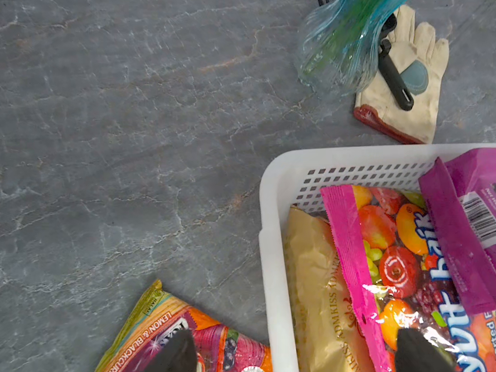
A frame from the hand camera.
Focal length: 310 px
If the robot kept only the right half of the image, would the part of the white basket at (393,166) still be visible? Answer in JSON.
Answer:
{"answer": "yes"}
Which way should I slide the picture under the crop box to centre the white basket at (393,166), right or left? Answer in JSON.
Answer:
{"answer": "left"}
